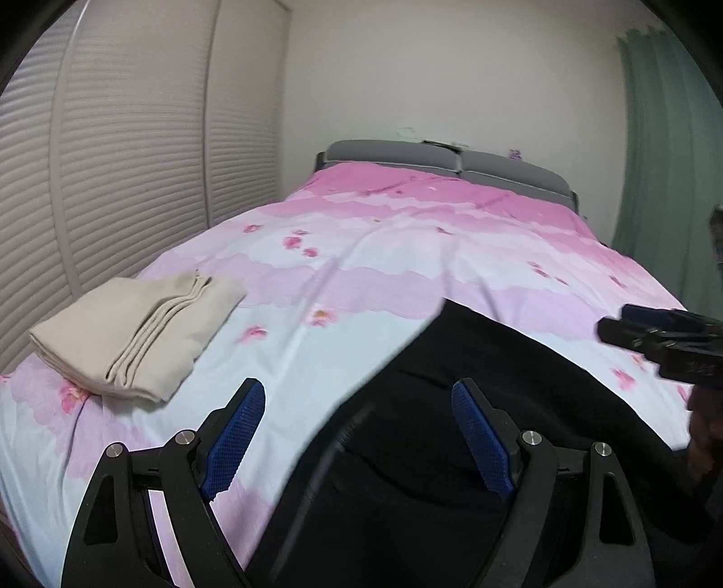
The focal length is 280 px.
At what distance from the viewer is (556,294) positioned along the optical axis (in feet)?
1.373

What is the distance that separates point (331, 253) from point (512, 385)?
1.343 feet

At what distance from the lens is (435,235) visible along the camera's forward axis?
62.8cm

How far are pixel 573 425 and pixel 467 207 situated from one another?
1.034 metres

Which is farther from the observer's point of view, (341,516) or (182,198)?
(182,198)

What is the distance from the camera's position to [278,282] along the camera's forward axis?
0.460 meters

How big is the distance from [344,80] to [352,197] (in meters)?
1.399

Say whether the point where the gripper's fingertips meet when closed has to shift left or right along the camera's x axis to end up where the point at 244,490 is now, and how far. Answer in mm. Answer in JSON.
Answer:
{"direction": "left", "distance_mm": 90}

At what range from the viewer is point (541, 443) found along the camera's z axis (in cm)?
6.2

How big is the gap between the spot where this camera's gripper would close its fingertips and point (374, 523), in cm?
12.1

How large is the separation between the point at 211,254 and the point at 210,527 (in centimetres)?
61.3

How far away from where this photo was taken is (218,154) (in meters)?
1.291

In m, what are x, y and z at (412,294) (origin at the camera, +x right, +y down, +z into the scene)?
(0.086, -0.021, 0.428)

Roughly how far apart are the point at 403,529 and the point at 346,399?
0.452ft

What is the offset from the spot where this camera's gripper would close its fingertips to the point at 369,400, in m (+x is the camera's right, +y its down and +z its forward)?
(0.012, 0.052, 0.124)

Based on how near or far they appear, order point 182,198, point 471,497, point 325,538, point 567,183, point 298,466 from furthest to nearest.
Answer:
point 567,183 → point 182,198 → point 298,466 → point 471,497 → point 325,538

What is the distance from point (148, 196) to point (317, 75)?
1.635 m

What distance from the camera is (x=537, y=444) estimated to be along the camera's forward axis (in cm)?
6.2

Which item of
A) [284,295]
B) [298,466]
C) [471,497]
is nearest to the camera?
[471,497]

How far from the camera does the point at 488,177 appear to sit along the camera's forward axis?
4.965 feet

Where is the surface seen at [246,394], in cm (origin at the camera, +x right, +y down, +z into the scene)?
(-4.2, 3.2, 9.5)

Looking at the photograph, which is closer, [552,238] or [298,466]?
[298,466]

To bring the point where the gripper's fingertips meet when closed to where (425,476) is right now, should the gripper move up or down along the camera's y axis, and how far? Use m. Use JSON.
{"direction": "down", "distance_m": 0.099}

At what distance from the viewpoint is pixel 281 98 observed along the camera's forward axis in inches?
67.57

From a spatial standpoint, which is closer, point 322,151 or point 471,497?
point 471,497

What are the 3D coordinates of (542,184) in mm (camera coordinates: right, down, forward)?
(1266, -845, 1463)

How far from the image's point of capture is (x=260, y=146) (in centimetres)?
169.3
